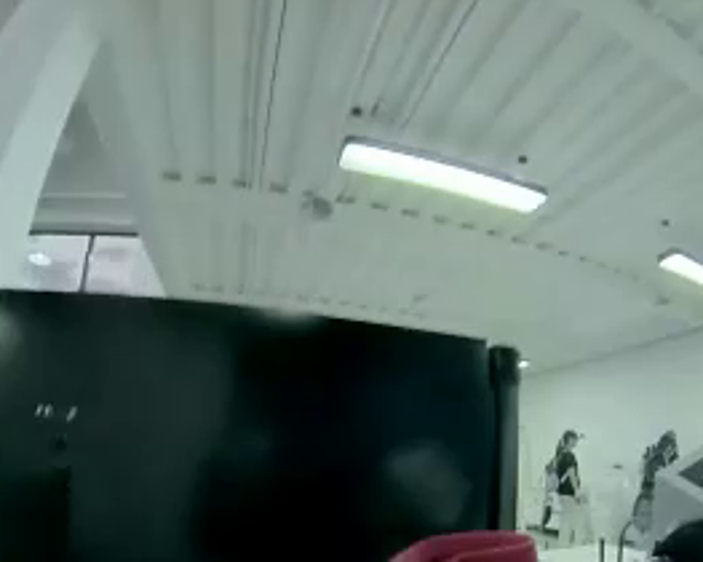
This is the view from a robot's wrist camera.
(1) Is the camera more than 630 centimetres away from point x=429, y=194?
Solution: no
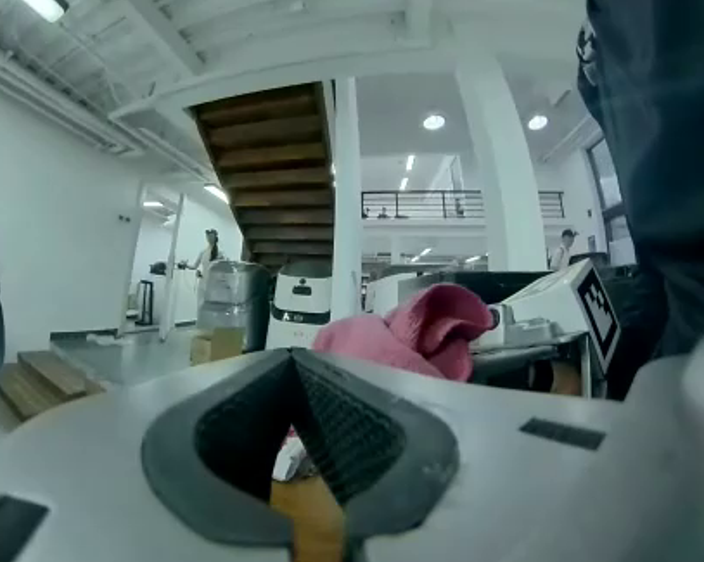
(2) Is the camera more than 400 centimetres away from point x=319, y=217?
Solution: no
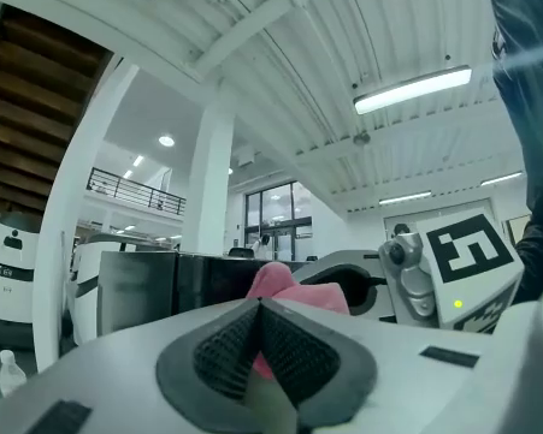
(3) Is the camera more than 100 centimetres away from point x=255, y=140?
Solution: yes
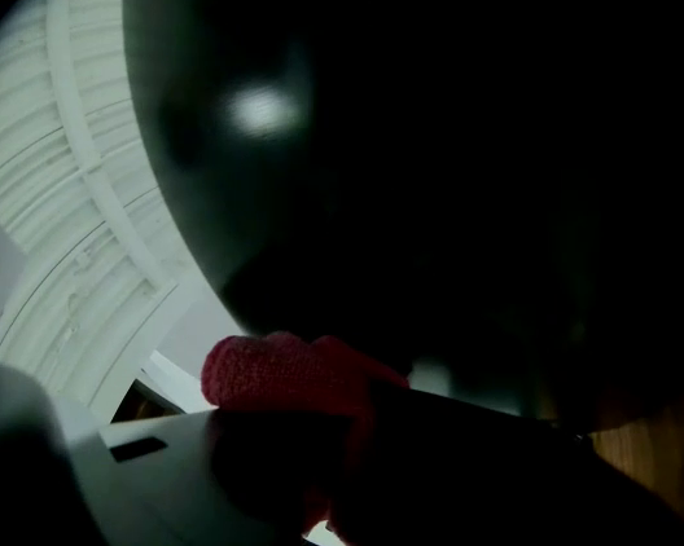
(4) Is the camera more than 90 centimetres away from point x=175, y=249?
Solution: yes
